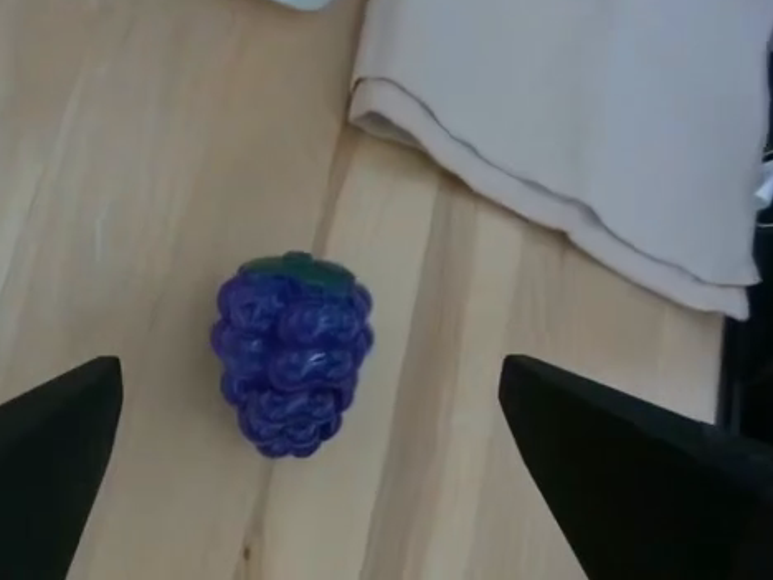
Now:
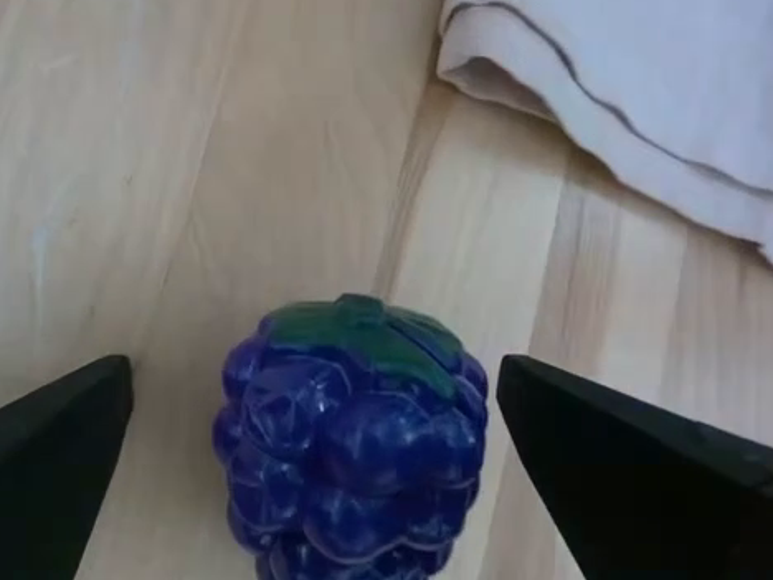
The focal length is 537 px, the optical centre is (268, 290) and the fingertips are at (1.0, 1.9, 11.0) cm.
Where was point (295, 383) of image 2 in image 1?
[260, 293]
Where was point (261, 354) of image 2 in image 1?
[241, 282]
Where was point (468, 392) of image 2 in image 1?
[356, 299]
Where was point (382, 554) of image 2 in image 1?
[312, 394]
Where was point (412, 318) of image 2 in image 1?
[329, 262]
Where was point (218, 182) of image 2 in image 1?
[208, 189]
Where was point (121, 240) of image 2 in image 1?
[147, 225]
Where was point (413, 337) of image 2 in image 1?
[328, 270]
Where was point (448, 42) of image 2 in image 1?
[354, 101]
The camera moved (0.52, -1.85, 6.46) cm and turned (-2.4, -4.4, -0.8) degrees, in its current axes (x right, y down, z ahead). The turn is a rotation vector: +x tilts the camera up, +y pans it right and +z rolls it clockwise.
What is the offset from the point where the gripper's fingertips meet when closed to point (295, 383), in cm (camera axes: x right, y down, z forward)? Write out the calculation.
Same point in image 1: (260, 293)
Lens distortion: small
Without the rotation = (260, 293) rotated by (2.4, 4.4, 0.8) degrees = (301, 271)
Parallax in y = 271 - 383 = -112 px
Pixels from centre = 271 - 290 = -19 px
Depth = (focal length × move down - pixels from centre × move ahead) / parallax = (537 × (-1.85) - (-19) × 6.46) / (-112) = (-993.45 - (-122.74)) / (-112) = -870.71 / (-112) = 7.8 cm
Right of the camera = (x - centre x) × depth / focal length = (295 - 268) × 7.8 / 537 = 0.4 cm
Down from the camera = (y - centre y) × depth / focal length = (383 - 290) × 7.8 / 537 = 1.4 cm
From the fingertips = (right, down, depth) - fingertips = (0.4, 1.4, 7.8) - (1.0, 1.9, 11.0) = (-0.6, -0.5, -3.2) cm
Would closing now pinch that exact spot? maybe
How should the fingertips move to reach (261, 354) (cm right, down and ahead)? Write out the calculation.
Same point in image 1: (241, 282)
Lens distortion: small
Without the rotation = (241, 282) rotated by (2.4, 4.4, 0.8) degrees = (283, 259)
Parallax in y = 259 - 354 = -95 px
Pixels from centre = 259 - 290 = -31 px
Depth = (focal length × move down - pixels from centre × move ahead) / parallax = (537 × (-1.85) - (-31) × 6.46) / (-95) = (-993.45 - (-200.26)) / (-95) = -793.19 / (-95) = 8.3 cm
Right of the camera = (x - centre x) × depth / focal length = (261 - 268) × 8.3 / 537 = -0.1 cm
Down from the camera = (y - centre y) × depth / focal length = (354 - 290) × 8.3 / 537 = 1.0 cm
From the fingertips = (right, down, depth) - fingertips = (-0.1, 1.0, 8.3) - (1.0, 1.9, 11.0) = (-1.1, -0.9, -2.7) cm
Would closing now pinch that exact spot? maybe
